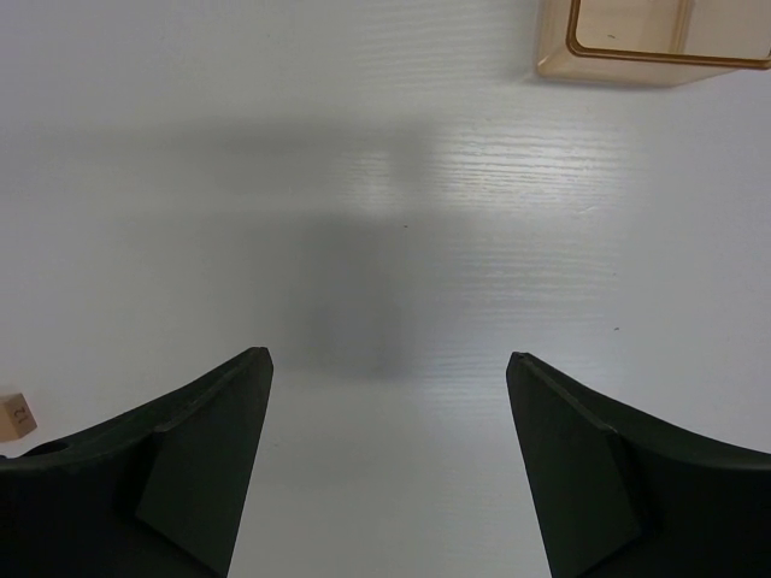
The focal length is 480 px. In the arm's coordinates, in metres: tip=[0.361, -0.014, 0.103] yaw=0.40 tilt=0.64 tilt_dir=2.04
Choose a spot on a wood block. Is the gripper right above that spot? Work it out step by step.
Wood block: pixel (17, 422)
Going straight down, the gripper lands at: (399, 288)
Gap right in the picture: about -0.232 m
Gap up in the picture: about -0.082 m
Picture right, in the arm's axes = (cos(yaw), sin(yaw)) = (cos(0.40), sin(0.40)) = (0.921, 0.389)
Picture up, in the arm's axes = (-sin(yaw), cos(yaw)) = (-0.389, 0.921)
Move = gap right * picture right + gap up * picture up = -0.232 * (0.921, 0.389) + (-0.082) * (-0.389, 0.921) = (-0.182, -0.166) m
Goal = tip + move = (0.361, -0.014) + (-0.182, -0.166) = (0.179, -0.180) m
Distance to move = sqrt((-0.182)^2 + (-0.166)^2) = 0.246 m
Lined up (within 0.02 m)? 0.246 >= 0.02, so no
